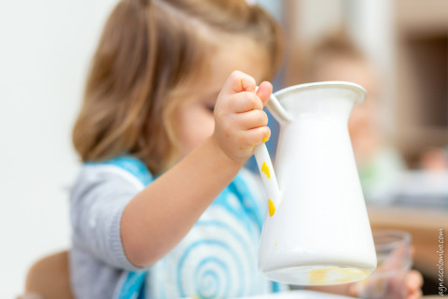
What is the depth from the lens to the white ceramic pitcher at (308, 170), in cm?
67.1
